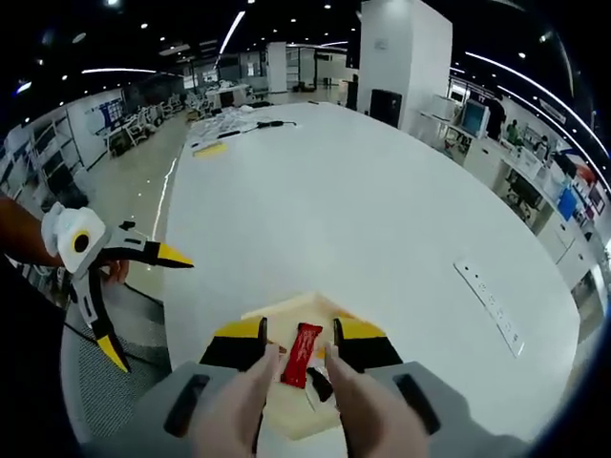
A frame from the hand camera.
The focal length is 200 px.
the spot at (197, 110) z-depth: 163.3 in.
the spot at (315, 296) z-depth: 11.3 in.
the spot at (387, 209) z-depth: 18.6 in.
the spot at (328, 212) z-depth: 18.1 in.
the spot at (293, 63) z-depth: 185.7 in.
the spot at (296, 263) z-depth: 14.2 in.
